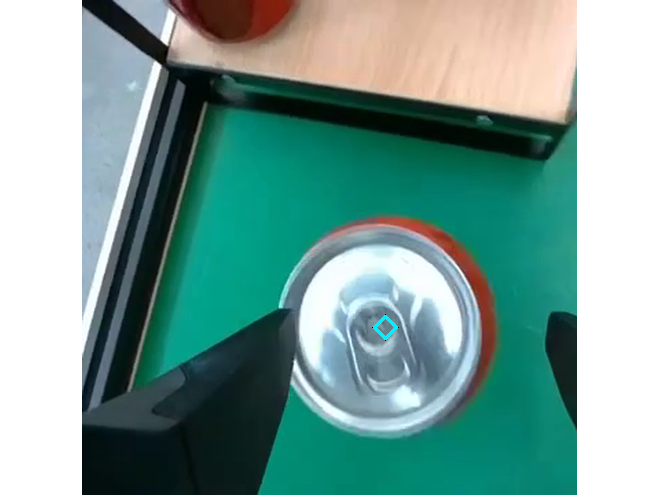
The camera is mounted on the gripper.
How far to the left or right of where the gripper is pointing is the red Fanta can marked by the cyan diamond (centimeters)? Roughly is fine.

About 1 cm left.

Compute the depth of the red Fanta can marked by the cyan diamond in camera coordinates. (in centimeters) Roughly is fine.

About 11 cm from the camera.

